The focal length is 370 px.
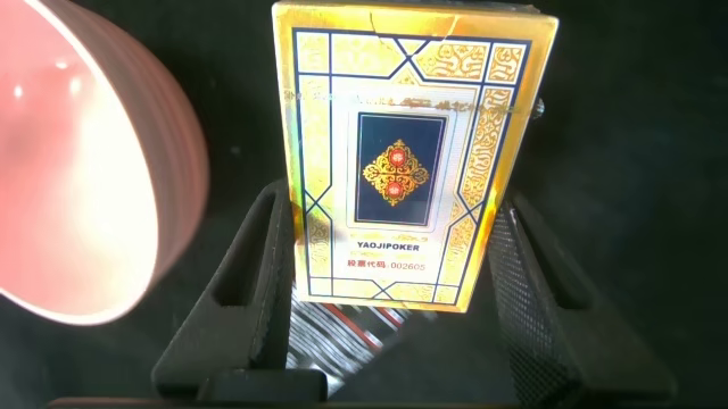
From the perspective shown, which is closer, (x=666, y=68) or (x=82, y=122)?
(x=666, y=68)

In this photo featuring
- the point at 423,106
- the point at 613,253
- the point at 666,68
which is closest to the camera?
the point at 423,106

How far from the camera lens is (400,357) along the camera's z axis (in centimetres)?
21.5

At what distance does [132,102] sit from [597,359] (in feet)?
0.503

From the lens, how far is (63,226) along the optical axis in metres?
0.208

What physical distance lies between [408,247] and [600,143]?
9.1 cm

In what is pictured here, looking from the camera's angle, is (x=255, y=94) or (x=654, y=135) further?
(x=255, y=94)

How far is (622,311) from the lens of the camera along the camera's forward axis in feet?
0.553

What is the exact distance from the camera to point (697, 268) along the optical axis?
0.501 ft

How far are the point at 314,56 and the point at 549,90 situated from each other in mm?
101

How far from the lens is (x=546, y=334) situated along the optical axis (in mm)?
84

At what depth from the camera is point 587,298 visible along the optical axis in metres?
0.089

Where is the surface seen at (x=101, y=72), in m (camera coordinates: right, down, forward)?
(-0.085, -0.045, 0.119)

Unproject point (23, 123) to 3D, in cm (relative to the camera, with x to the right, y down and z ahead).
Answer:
(-18.5, -4.7, 20.0)

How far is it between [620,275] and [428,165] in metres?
0.118

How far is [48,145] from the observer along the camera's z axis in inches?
8.22

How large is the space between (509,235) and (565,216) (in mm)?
71

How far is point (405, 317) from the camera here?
7.71 inches

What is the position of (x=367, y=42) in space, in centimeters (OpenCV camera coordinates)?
(0.2, -4.1, 9.1)

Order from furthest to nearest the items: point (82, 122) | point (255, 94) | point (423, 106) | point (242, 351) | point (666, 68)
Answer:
point (82, 122) → point (255, 94) → point (666, 68) → point (423, 106) → point (242, 351)

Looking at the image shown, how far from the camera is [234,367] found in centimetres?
7.2

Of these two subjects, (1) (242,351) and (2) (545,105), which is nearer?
(1) (242,351)
